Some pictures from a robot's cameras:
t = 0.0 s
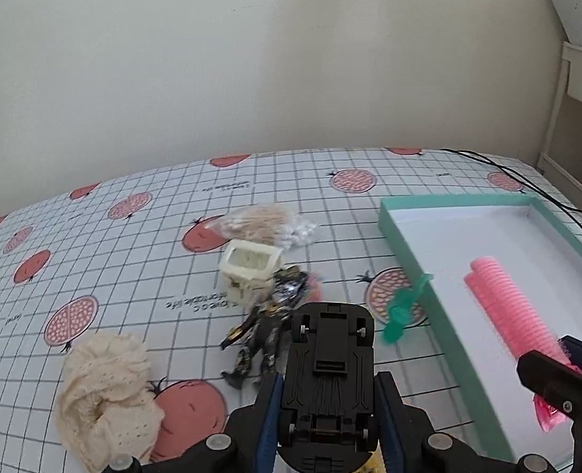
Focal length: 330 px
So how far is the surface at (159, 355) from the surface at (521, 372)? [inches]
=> approximately 10.0 inches
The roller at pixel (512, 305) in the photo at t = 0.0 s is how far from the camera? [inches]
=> approximately 6.3 inches
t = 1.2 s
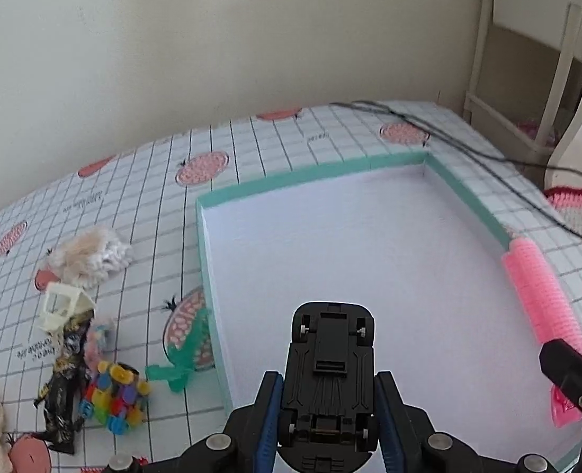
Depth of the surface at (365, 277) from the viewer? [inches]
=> approximately 9.2 inches
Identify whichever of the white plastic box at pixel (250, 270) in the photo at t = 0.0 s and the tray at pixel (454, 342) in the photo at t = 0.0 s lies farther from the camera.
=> the white plastic box
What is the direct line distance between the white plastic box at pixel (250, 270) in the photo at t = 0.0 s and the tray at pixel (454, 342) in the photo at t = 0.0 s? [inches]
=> approximately 6.8 inches
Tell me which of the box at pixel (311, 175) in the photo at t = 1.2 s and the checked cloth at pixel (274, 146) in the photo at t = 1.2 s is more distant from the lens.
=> the checked cloth
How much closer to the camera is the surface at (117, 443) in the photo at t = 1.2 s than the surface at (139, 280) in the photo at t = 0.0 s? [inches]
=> 6.1 inches
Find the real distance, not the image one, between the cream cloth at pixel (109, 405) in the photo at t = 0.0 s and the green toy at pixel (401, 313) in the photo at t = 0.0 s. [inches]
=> approximately 8.4 inches
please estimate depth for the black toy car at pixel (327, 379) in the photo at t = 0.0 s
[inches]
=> approximately 4.2 inches
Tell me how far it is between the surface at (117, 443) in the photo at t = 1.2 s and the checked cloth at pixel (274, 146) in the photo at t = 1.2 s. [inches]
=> approximately 13.6 inches
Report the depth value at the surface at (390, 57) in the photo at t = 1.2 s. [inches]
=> approximately 18.7 inches
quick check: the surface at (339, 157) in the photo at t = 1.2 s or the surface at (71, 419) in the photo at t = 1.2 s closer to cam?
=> the surface at (71, 419) in the photo at t = 1.2 s
